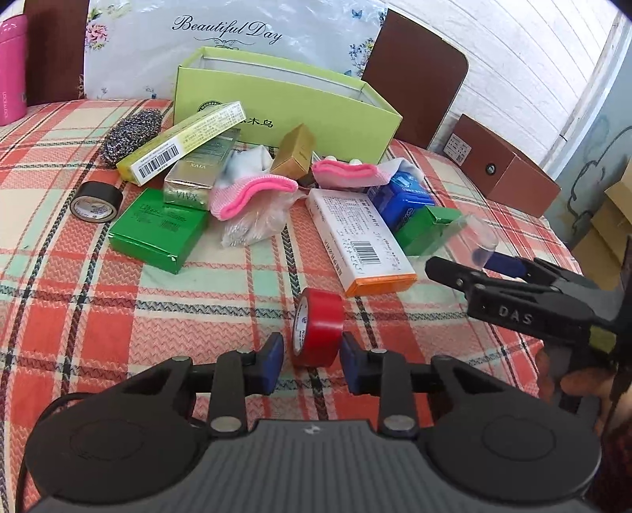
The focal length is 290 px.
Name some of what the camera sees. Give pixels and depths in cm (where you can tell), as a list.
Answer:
- glass (480, 237)
- open lime-green box (284, 107): 30.1 cm
- red tape roll (318, 328): 14.1 cm
- white-orange carton (360, 241): 24.7 cm

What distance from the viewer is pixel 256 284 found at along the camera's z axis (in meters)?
0.206

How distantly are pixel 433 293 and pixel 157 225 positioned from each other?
0.812 feet

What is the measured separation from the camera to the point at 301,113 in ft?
1.020

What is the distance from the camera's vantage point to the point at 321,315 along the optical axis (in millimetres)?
143

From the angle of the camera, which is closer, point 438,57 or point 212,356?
point 212,356

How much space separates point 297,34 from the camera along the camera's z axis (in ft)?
1.167

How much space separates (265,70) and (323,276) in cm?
36.1

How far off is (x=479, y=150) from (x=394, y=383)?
589mm

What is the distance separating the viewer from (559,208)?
0.745 m

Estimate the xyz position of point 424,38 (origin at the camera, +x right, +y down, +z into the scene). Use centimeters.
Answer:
(20.3, -41.3, 38.0)

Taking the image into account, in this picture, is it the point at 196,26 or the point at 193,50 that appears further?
the point at 193,50

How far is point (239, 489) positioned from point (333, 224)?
0.225 meters

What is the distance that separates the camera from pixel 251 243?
0.751ft

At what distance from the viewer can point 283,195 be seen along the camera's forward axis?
218 mm

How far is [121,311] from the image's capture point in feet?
0.515

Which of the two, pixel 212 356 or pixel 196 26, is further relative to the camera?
pixel 196 26

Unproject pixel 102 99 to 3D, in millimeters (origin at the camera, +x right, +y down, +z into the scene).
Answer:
(-359, -288, 344)
